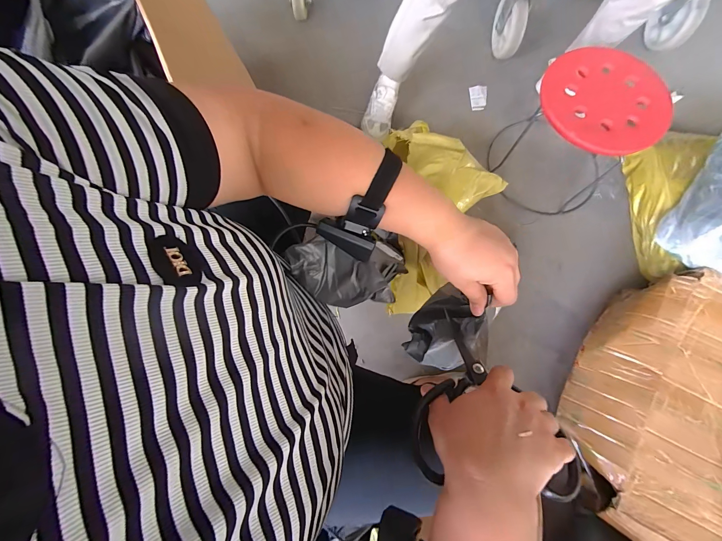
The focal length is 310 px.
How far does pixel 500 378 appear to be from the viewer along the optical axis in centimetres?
30.2

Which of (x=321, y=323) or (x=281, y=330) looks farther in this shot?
(x=321, y=323)

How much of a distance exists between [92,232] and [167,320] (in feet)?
0.21

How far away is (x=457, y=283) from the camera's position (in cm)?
34.3

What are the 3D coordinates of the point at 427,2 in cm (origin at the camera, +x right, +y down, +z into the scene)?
(16.8, -67.5, 77.3)

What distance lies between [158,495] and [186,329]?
9.1 centimetres

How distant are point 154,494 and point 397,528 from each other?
193 millimetres

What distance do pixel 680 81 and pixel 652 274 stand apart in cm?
106.0

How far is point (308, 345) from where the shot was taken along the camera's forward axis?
30.6 cm

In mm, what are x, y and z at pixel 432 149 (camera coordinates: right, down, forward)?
(185, -313, 794)

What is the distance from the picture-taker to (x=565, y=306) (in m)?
0.90

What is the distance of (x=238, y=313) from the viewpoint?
0.779 feet

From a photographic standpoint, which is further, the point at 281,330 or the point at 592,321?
the point at 592,321

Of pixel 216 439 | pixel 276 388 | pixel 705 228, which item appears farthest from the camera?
pixel 705 228

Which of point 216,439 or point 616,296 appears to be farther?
point 616,296

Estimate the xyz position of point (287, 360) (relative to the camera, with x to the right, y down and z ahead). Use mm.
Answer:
(-63, 78, 266)

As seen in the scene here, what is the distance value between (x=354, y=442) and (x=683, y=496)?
0.72 meters

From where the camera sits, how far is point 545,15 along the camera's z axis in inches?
44.46

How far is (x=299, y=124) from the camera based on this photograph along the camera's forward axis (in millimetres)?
279

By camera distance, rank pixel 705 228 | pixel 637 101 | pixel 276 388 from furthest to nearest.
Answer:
1. pixel 637 101
2. pixel 705 228
3. pixel 276 388

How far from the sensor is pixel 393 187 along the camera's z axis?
30.3cm

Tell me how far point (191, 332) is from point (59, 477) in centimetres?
8.8

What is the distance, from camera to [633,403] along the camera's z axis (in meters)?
0.69
